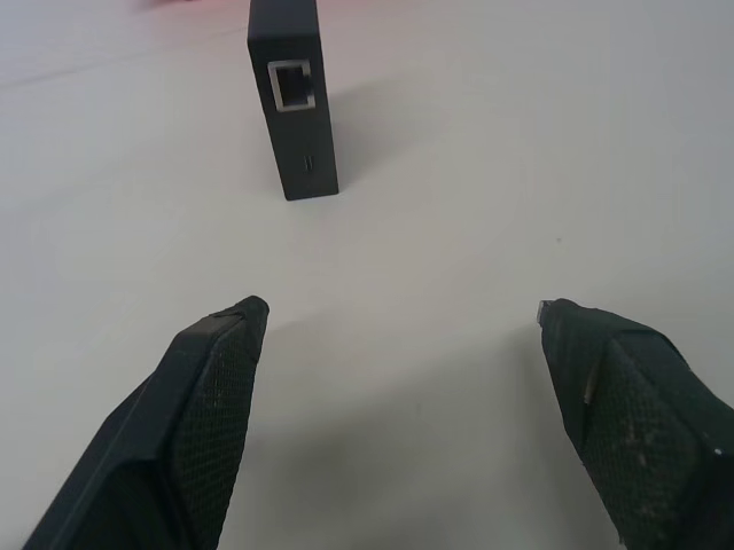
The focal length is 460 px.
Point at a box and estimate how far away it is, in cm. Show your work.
Pixel: (295, 96)
Endpoints: (261, 101), (326, 93)
Apparent size = sqrt((326 - 261)^2 + (101 - 93)^2) = 65 px
Real size: about 2.0 cm
Depth = focal length * real size / apparent size = 460 * 2.0 / 65 = 14.2 cm
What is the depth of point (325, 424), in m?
0.11
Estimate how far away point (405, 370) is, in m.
0.12
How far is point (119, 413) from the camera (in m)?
0.06
